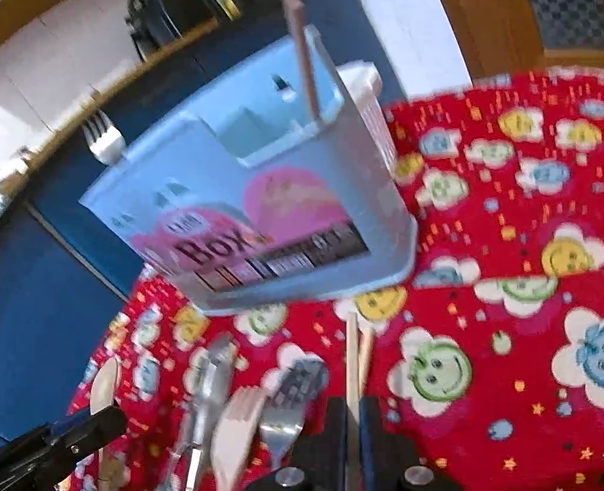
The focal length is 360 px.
camera distance: pixel (411,479) less than pixel (280,461)? Reply YES or NO.

YES.

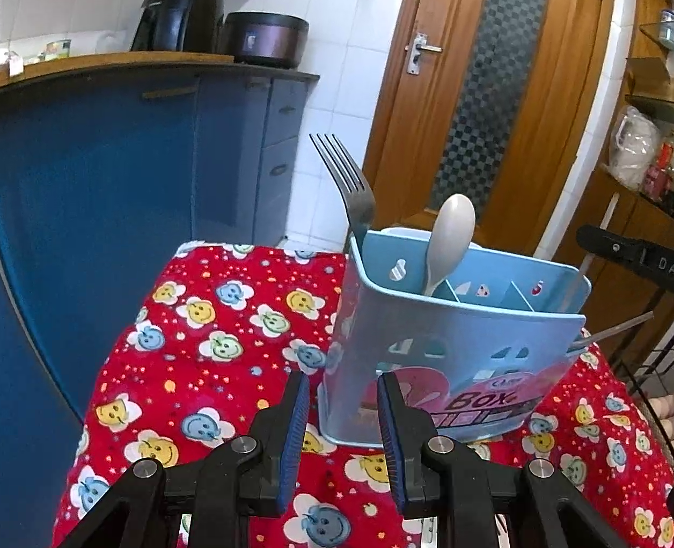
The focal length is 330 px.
camera distance: pixel (171,264) less than pixel (614,185)? Reply YES or NO.

YES.

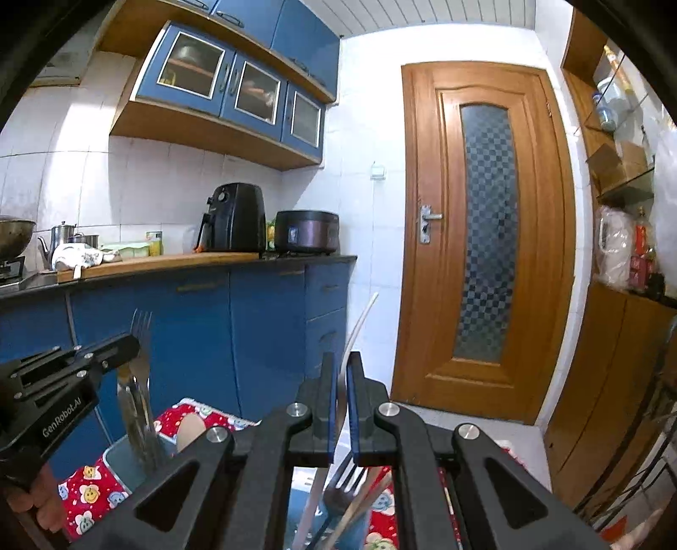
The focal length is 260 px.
camera distance: pixel (477,396) less than pixel (251,237)? Reply YES or NO.

NO.

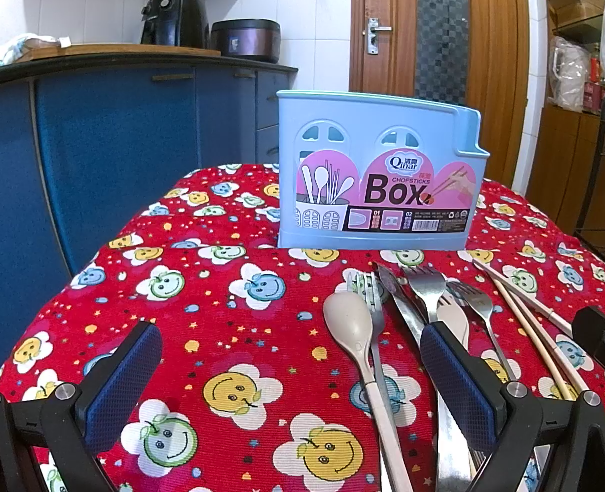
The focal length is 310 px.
camera distance: pixel (439,24) less than pixel (91,66)? Reply YES or NO.

NO.

